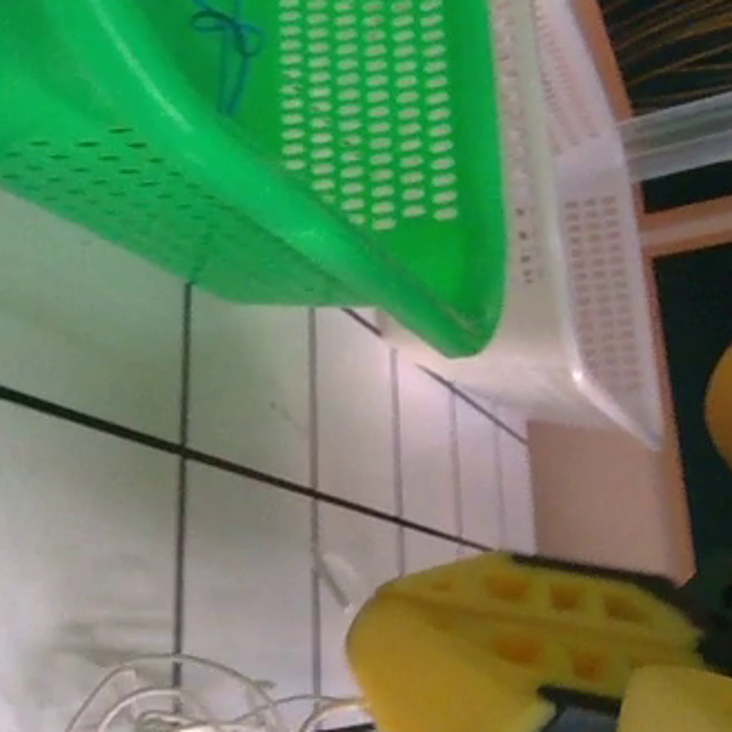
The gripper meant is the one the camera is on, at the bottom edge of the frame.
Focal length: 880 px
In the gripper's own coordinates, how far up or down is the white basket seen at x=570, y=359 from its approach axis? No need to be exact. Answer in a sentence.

The gripper should go 9 cm down.

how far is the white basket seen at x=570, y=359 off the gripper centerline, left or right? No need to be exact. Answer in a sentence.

I'd say 15 cm right.

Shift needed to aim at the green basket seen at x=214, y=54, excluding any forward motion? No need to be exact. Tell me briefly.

Approximately 1 cm left and 4 cm up.

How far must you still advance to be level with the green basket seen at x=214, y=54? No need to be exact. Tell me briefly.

About 31 cm along the axis.

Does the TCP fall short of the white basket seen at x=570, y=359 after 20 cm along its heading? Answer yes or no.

Yes

